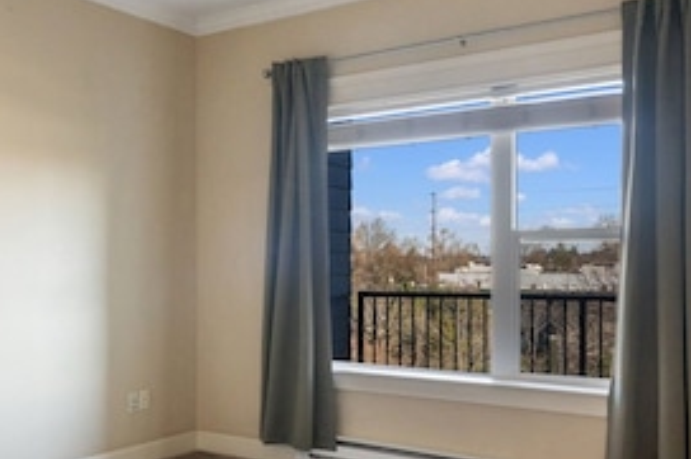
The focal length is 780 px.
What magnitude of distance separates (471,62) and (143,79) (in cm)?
182

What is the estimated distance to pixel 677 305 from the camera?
331 cm

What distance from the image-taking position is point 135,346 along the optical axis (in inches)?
169

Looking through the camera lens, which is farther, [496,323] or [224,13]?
[224,13]

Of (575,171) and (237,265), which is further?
(237,265)

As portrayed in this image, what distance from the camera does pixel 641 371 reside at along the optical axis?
11.1 feet

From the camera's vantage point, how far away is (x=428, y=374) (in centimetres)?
407

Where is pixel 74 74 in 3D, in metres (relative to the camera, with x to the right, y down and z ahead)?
(-1.43, -0.81, 4.00)

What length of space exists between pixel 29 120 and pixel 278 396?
1974 mm

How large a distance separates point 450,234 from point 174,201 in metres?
1.65

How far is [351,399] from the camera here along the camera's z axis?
4228 mm

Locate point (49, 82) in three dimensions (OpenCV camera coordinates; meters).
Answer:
(-1.51, -0.75, 3.86)

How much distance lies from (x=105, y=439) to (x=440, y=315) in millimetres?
1918

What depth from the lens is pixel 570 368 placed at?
380 cm

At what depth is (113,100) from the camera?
4228 millimetres

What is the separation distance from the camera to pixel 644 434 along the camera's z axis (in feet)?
11.1

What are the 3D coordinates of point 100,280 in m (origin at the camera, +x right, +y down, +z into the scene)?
(-1.34, 0.28, 4.09)

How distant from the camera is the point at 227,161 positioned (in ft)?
15.3

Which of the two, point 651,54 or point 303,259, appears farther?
point 303,259

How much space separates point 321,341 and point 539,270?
1.17 meters

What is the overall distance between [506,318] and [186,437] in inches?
81.0
